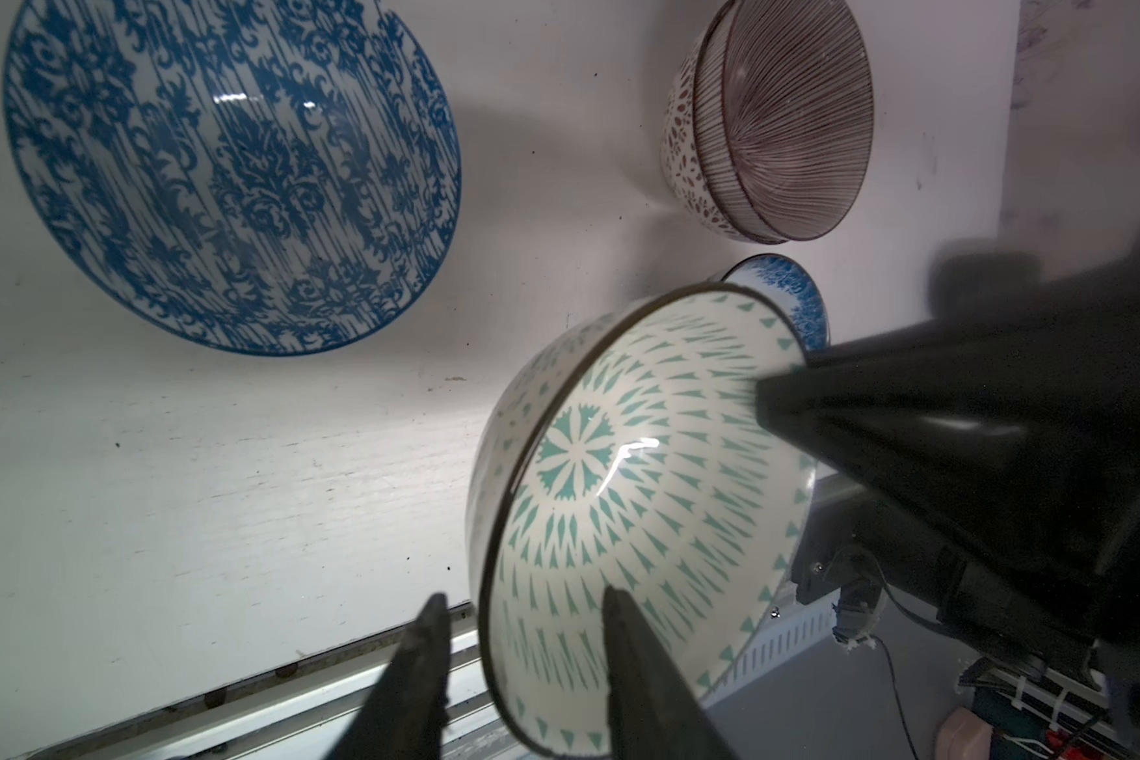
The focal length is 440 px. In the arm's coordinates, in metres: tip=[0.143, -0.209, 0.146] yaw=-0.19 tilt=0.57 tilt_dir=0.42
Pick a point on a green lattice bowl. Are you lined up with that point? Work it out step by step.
Green lattice bowl: at (633, 481)
Going straight down, the gripper lands at: (404, 433)
Error right in the image ≈ 0.063 m
Error up in the image ≈ -0.001 m
Image right, in the arm's axes = (cos(yaw), sin(yaw)) = (cos(-0.19), sin(-0.19)) = (0.982, -0.189)
Image up, in the arm's axes = (-sin(yaw), cos(yaw)) = (0.189, 0.982)
Move = error right * image right + error up * image up = 0.063 * (0.982, -0.189) + (-0.001) * (0.189, 0.982) = (0.062, -0.013) m
Target = tip + move = (0.143, -0.209) + (0.062, -0.013) = (0.205, -0.222) m
Length of the move = sqrt(0.062^2 + (-0.013)^2) = 0.063 m
Lined up (within 0.02 m)? 0.063 >= 0.02, so no
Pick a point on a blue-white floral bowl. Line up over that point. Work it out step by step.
Blue-white floral bowl: at (768, 273)
Going straight down, the gripper lands at: (404, 433)
Error right in the image ≈ 0.193 m
Error up in the image ≈ 0.072 m
Image right, in the arm's axes = (cos(yaw), sin(yaw)) = (cos(-0.19), sin(-0.19)) = (0.982, -0.189)
Image up, in the arm's axes = (-sin(yaw), cos(yaw)) = (0.189, 0.982)
Move = error right * image right + error up * image up = 0.193 * (0.982, -0.189) + 0.072 * (0.189, 0.982) = (0.203, 0.034) m
Target = tip + move = (0.143, -0.209) + (0.203, 0.034) = (0.346, -0.175) m
Length of the move = sqrt(0.203^2 + 0.034^2) = 0.206 m
Lined up before the move (within 0.02 m)? 0.206 >= 0.02, so no
